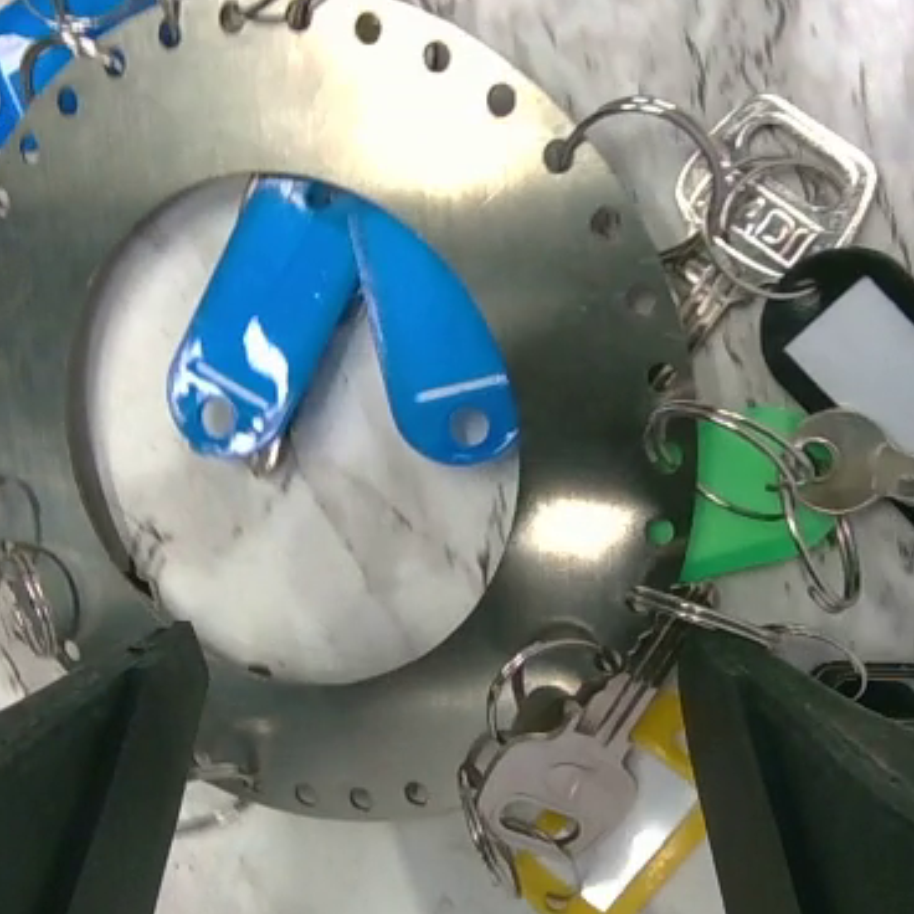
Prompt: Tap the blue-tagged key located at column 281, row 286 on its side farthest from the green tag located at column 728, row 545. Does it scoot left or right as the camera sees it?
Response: Right

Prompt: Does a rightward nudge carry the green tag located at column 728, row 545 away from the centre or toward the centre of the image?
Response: Away from the centre

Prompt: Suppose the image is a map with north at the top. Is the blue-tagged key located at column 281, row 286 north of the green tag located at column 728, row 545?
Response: Yes

